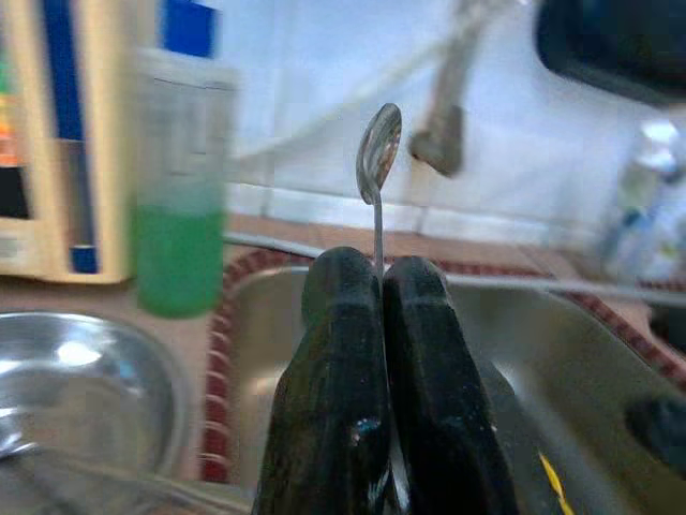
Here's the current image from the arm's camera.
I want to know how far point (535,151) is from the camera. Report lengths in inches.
About 20.4 inches from the camera.

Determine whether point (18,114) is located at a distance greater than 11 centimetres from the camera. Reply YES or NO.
YES.

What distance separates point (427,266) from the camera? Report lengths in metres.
It's 0.092 metres away.

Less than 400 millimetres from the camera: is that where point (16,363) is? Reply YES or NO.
YES.

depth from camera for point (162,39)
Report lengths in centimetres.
Estimated at 23.4 centimetres.

